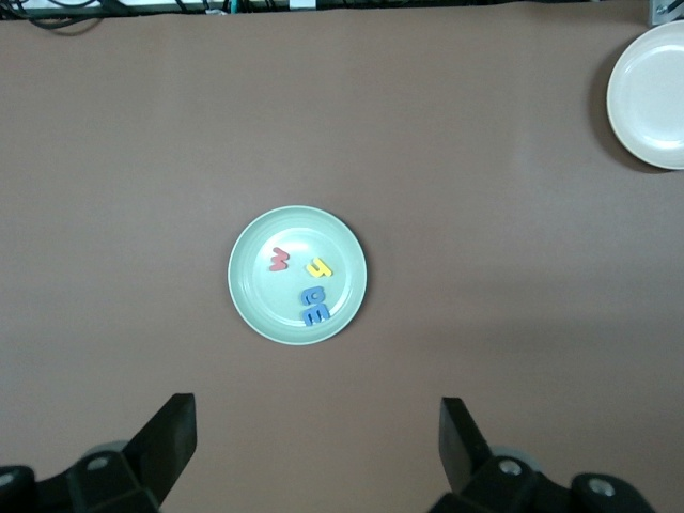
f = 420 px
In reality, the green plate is one hundred ninety-nine millimetres wide.
